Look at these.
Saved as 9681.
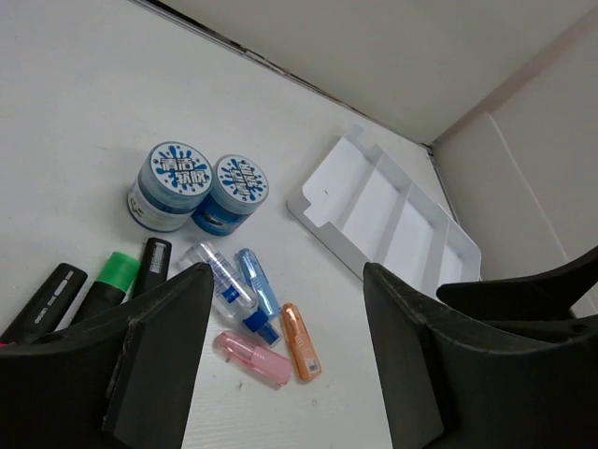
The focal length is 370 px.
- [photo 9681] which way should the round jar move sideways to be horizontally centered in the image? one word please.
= right
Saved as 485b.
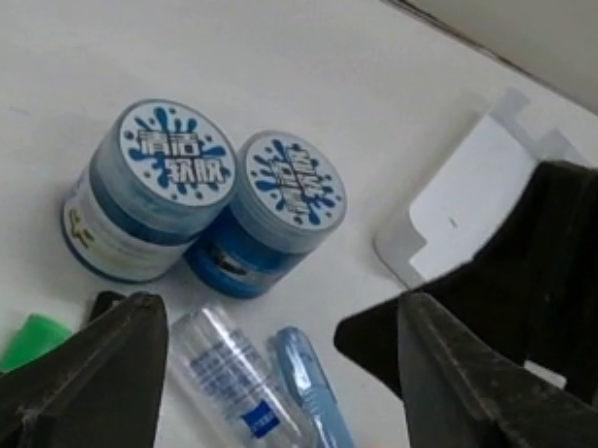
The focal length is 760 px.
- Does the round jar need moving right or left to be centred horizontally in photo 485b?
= right
